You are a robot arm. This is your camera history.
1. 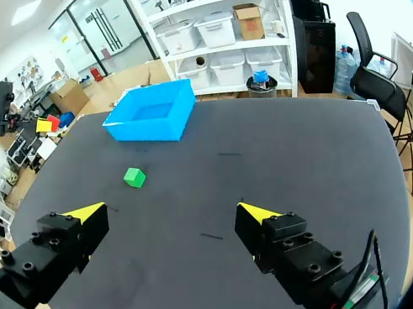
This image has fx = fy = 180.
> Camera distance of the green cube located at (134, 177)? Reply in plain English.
It's about 33.7cm away.
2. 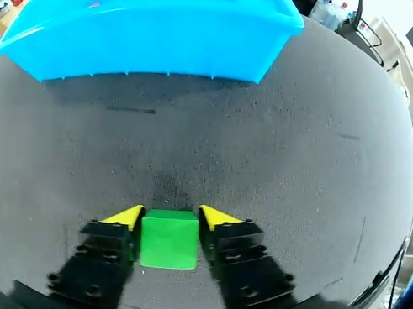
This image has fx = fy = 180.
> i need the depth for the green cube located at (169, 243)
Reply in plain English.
About 8.1cm.
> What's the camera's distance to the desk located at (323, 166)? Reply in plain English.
The camera is 12.6cm from the desk located at (323, 166).
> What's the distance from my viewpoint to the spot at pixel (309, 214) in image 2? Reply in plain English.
It's roughly 11.9cm from the lens.
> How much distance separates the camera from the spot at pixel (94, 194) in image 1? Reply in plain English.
I'd say 37.2cm.
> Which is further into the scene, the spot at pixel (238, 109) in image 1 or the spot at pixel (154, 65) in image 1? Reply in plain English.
I'd go with the spot at pixel (154, 65) in image 1.
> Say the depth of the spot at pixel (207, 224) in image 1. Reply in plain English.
That's 27.2cm.
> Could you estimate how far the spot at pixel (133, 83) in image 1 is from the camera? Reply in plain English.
Maybe 261.0cm.
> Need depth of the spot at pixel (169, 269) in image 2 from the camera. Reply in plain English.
10.1cm or so.
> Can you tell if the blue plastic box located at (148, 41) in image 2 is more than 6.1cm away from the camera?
Yes
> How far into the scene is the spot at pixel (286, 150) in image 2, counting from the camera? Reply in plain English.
Around 12.4cm.
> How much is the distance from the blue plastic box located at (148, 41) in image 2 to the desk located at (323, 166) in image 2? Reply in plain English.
15.9cm or so.
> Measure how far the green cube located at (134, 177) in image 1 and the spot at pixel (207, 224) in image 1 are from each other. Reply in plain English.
Somewhere around 17.3cm.
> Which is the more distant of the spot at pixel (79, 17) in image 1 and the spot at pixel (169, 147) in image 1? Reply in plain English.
The spot at pixel (79, 17) in image 1 is further.
